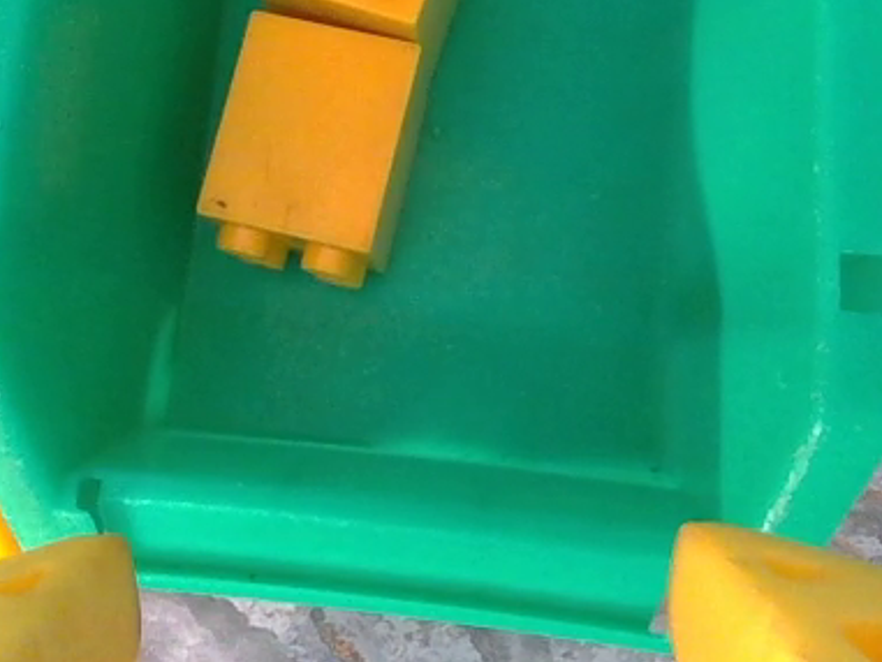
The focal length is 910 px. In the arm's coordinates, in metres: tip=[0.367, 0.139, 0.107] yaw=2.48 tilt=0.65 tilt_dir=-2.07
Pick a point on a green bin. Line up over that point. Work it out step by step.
Green bin: pixel (417, 510)
Where the gripper would land: (440, 522)
Offset right in the picture: about -0.003 m
Offset up in the picture: about 0.001 m
Picture right, in the arm's axes = (cos(yaw), sin(yaw)) = (cos(2.48), sin(2.48)) = (-0.789, 0.614)
Picture up, in the arm's axes = (-sin(yaw), cos(yaw)) = (-0.614, -0.789)
Move = offset right * picture right + offset up * picture up = -0.003 * (-0.789, 0.614) + 0.001 * (-0.614, -0.789) = (0.002, -0.003) m
Target = tip + move = (0.367, 0.139) + (0.002, -0.003) = (0.369, 0.136) m
Length of the move = sqrt(0.002^2 + (-0.003)^2) = 0.004 m
Lined up before moving (within 0.02 m)? 0.004 < 0.02, so yes
